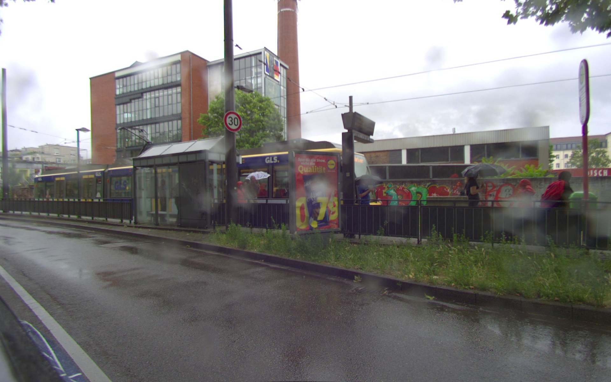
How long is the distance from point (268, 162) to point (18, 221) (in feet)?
56.7

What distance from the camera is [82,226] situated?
46.8 ft

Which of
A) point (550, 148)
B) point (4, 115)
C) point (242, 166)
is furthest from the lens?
point (4, 115)

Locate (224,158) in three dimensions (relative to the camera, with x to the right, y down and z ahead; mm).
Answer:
(-2685, -1091, 11237)

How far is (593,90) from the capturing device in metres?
5.61

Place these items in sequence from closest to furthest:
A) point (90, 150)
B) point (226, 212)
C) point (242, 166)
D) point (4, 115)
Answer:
point (226, 212), point (242, 166), point (4, 115), point (90, 150)

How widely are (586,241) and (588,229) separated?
31cm

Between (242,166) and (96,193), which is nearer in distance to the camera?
(242,166)

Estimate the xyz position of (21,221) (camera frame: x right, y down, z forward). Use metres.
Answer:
(-16.59, 1.82, 18.86)

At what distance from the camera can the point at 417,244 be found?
705cm

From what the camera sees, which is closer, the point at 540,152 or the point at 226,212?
the point at 226,212

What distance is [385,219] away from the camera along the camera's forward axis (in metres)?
7.53

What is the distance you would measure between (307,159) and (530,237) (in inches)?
185

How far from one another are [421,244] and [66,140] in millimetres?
29080

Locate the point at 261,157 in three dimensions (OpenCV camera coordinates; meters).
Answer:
(-1.57, -1.26, 12.63)

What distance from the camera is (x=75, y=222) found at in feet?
51.0

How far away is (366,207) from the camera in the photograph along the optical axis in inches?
305

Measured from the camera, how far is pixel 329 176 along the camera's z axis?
7.57 meters

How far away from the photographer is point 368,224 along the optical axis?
25.4ft

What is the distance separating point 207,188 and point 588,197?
959cm

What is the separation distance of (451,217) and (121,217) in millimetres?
12483

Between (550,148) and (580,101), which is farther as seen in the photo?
(550,148)

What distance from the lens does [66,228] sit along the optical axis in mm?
15131
